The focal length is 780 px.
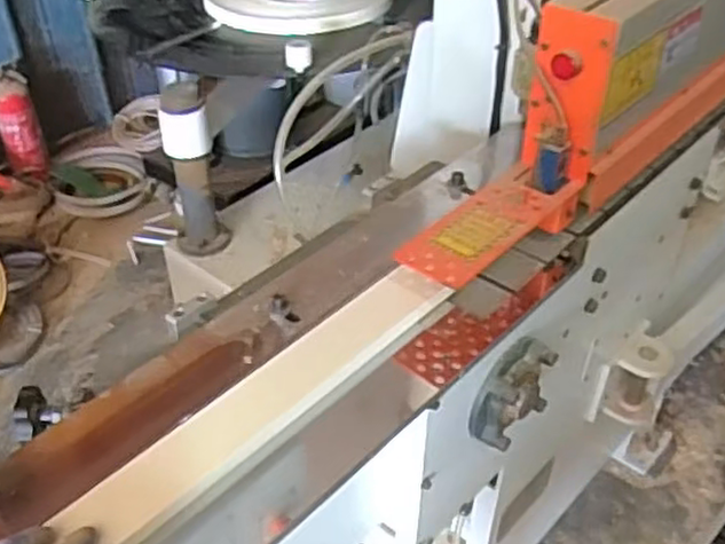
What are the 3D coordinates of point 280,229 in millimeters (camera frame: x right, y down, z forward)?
(-155, -78, 1466)

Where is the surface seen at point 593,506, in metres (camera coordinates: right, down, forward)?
(0.480, 0.488, 1.616)

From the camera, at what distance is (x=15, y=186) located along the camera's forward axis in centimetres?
254.2

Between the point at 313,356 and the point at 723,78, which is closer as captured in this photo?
the point at 313,356

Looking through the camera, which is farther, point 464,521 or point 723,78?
point 464,521

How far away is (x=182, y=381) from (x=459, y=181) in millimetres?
429

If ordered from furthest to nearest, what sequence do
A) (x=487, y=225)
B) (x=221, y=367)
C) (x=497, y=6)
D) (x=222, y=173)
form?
(x=222, y=173) > (x=497, y=6) > (x=487, y=225) > (x=221, y=367)

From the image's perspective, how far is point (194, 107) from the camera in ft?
4.098

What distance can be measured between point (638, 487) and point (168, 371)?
128.1 cm

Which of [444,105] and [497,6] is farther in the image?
[444,105]

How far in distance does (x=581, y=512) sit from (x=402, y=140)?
2.824 feet

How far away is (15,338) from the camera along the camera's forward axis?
2.018 m

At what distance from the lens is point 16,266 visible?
219.9 centimetres

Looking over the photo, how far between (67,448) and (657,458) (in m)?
1.399

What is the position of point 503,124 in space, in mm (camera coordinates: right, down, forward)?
(192, -201, 1103)

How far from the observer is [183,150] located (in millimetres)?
1271

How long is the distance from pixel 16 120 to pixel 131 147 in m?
0.378

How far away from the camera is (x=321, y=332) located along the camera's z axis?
73.8cm

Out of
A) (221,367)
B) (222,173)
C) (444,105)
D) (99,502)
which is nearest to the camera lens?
(99,502)

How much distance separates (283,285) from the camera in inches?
31.25

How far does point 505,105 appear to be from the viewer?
1088mm

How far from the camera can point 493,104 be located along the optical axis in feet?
3.591

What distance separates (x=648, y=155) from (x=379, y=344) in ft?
1.472
